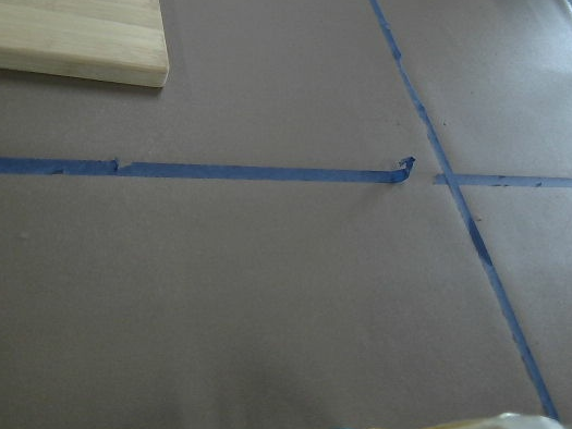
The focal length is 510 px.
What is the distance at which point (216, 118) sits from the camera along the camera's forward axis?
341 millimetres

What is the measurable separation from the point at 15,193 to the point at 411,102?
1.079 feet

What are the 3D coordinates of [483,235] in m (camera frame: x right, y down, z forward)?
(0.156, 0.017, 0.405)

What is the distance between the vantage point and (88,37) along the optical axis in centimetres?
30.9

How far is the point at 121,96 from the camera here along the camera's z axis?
0.32 meters

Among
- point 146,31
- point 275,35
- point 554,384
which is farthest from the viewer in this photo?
point 275,35

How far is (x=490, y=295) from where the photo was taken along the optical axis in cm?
37.7

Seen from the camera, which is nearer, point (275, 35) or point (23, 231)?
point (23, 231)

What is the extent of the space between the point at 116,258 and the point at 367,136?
22.3cm

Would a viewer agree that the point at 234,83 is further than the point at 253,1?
No

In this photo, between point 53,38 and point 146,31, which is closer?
point 53,38

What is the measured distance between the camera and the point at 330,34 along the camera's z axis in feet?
1.46

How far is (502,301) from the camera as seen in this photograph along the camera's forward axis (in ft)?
1.25

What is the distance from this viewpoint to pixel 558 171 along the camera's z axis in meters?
0.51

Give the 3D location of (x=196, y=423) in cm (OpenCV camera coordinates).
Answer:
(-4.3, 10.0, 24.3)

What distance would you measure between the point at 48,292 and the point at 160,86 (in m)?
0.15

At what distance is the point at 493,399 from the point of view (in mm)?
331

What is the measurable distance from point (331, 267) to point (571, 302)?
0.22 metres

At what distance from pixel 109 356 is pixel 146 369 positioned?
1.9 centimetres

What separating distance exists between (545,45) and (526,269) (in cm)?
37.0

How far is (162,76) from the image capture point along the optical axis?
1.071 ft

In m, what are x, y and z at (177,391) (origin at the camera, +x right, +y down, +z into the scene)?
(-0.053, 0.086, 0.246)

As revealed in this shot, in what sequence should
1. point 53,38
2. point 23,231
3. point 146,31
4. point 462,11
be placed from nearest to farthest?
point 23,231
point 53,38
point 146,31
point 462,11
